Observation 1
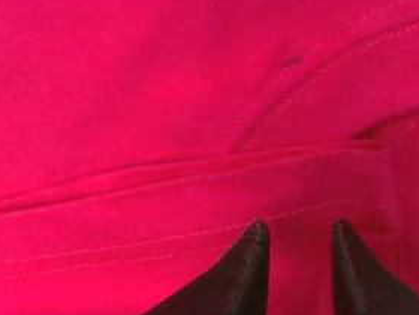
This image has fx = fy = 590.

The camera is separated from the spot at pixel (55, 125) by 17.5 centimeters.
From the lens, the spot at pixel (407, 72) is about 13.7 centimeters away.
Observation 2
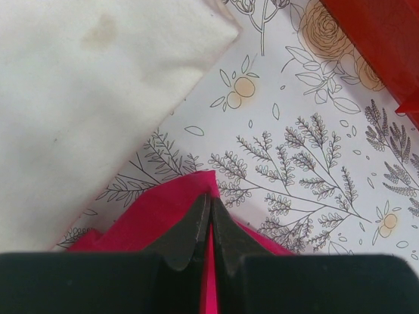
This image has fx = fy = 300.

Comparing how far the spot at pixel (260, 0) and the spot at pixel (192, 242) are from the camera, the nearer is the spot at pixel (192, 242).
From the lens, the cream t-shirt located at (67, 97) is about 12.4 centimeters away.
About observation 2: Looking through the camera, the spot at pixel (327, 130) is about 18.8 centimeters away.
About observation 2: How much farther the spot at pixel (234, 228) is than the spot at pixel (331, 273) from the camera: 6.7 centimeters.
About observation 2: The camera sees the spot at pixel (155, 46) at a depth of 12.2 centimeters.
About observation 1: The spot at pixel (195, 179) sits 16.5 centimeters from the camera.
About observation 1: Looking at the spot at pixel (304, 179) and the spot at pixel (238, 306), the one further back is the spot at pixel (304, 179).
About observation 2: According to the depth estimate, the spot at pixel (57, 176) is 12.7 centimeters from the camera.
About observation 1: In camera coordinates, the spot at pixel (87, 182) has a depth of 17.8 centimeters.
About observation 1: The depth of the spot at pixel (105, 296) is 19.0 centimeters.
